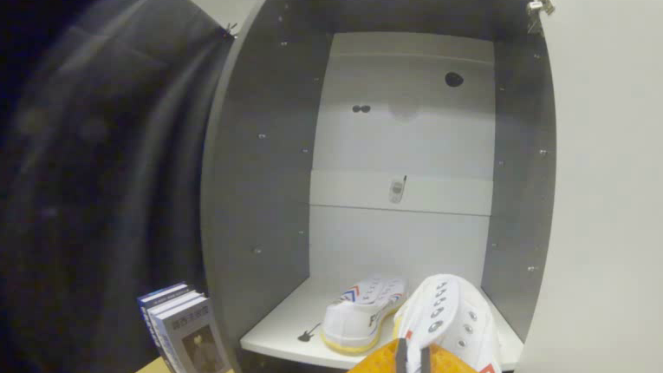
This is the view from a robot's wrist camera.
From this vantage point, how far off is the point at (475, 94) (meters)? 0.498
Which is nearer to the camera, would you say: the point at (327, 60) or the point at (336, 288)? point at (336, 288)
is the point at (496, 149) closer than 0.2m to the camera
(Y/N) N
